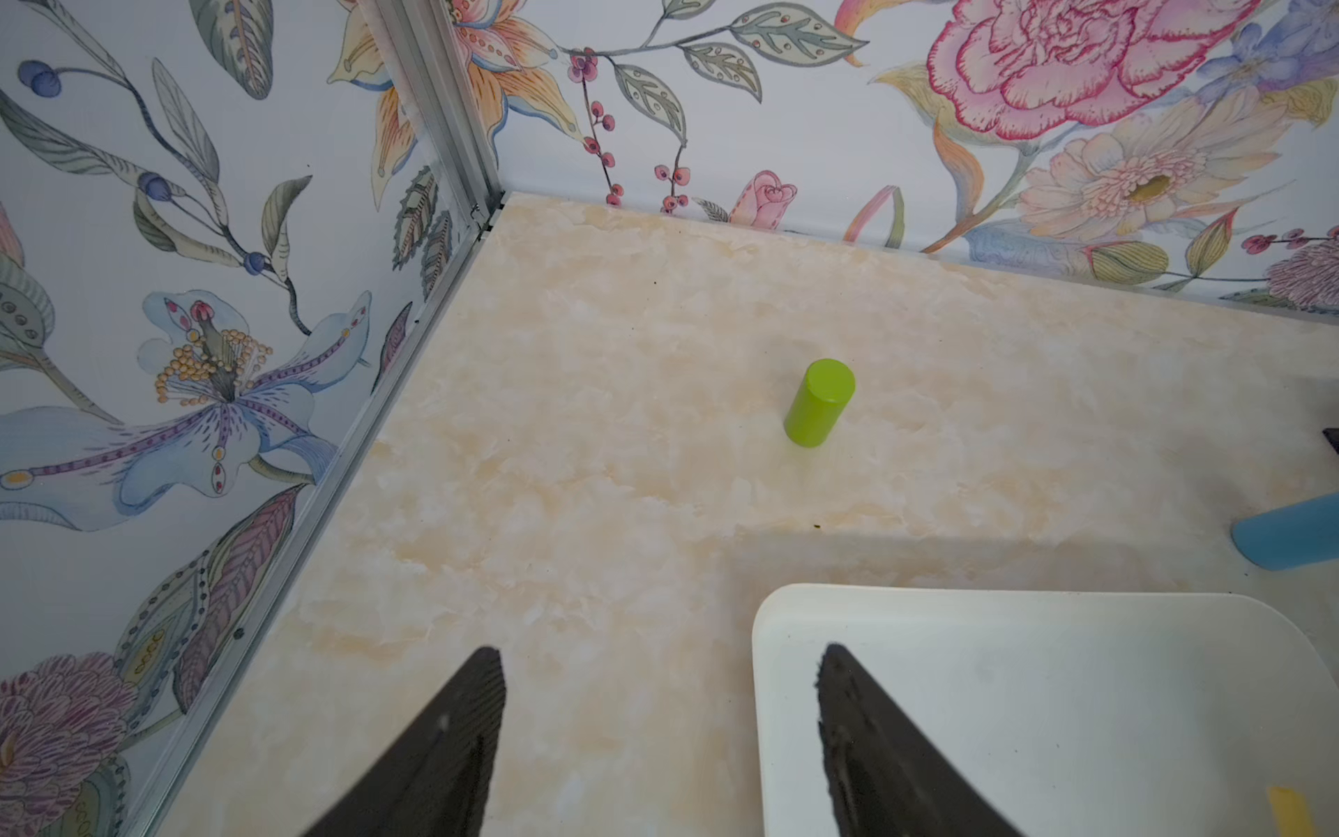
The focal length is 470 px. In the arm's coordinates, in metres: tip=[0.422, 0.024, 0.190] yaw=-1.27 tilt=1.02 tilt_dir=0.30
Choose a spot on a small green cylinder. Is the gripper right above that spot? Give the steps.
Small green cylinder: at (818, 401)
Where the gripper would land: (661, 700)
Offset right in the image ≈ 0.090 m
Offset up in the image ≈ 0.139 m
Image right, in the arm's axes = (cos(yaw), sin(yaw)) = (cos(-1.27), sin(-1.27)) = (0.296, -0.955)
Image up, in the arm's axes = (-sin(yaw), cos(yaw)) = (0.955, 0.296)
Move = offset right × image right + offset up × image up = 0.090 × (0.296, -0.955) + 0.139 × (0.955, 0.296) = (0.159, -0.045) m
Goal = tip + move = (0.422, 0.024) + (0.159, -0.045) = (0.581, -0.021) m
Distance to move = √(0.159² + (-0.045)²) = 0.165 m
Lined up (within 0.02 m)? 0.165 ≥ 0.02, so no
